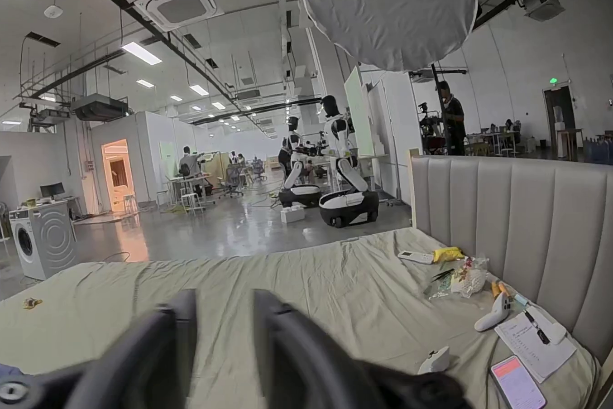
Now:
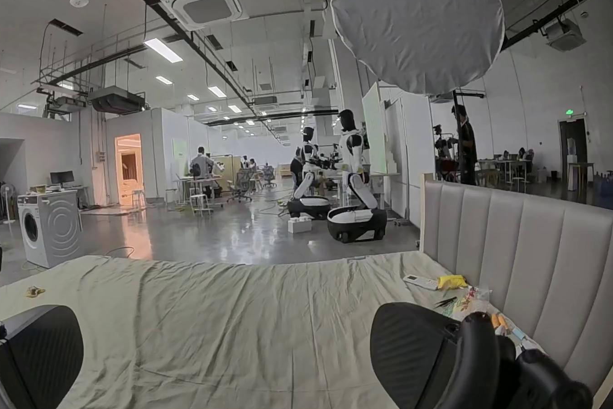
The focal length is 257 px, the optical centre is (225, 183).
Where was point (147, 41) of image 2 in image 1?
[125, 46]
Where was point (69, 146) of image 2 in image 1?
[57, 158]
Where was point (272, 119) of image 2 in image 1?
[257, 113]
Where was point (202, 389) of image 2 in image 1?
[201, 382]
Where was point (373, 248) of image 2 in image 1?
[366, 230]
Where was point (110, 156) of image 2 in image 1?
[98, 164]
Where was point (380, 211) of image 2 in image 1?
[371, 193]
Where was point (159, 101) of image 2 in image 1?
[142, 105]
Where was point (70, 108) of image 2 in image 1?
[54, 119]
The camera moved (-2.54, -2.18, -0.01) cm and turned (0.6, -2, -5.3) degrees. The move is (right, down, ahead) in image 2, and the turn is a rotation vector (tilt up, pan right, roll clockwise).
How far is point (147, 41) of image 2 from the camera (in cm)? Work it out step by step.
Same point in image 1: (125, 46)
Lens distortion: too large to triangulate
Depth by eye ≈ 415.8 cm
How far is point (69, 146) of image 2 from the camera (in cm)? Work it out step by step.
Same point in image 1: (57, 158)
Lens distortion: too large to triangulate
Depth by eye ≈ 733.1 cm
